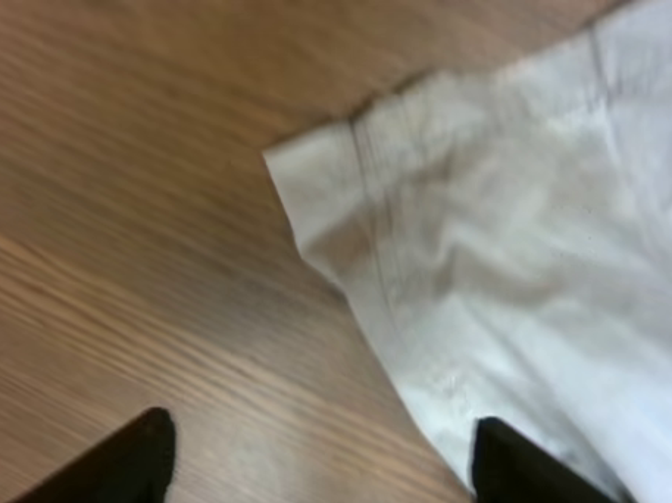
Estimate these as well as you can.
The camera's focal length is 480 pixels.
To line the gripper up with the white fabric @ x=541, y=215, it needs to move 0.096 metres right.
The along-axis distance from the fingertips to the white fabric works out to 0.129 metres.
